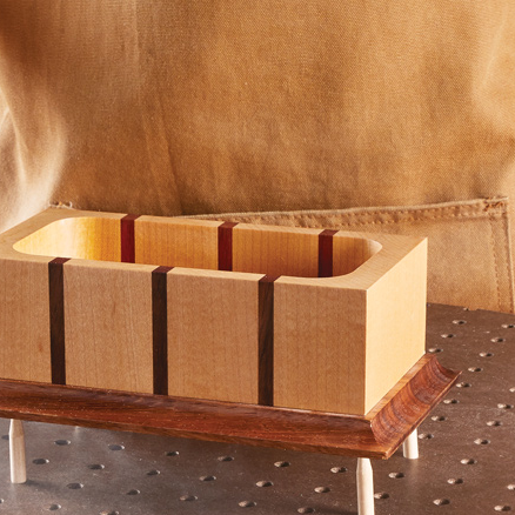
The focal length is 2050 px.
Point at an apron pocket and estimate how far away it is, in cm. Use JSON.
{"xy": [447, 236], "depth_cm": 131.2}
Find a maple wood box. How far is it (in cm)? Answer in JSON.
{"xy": [195, 310], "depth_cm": 96.6}
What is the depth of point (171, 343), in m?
0.974
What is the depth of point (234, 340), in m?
0.966
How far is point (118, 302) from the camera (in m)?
0.973
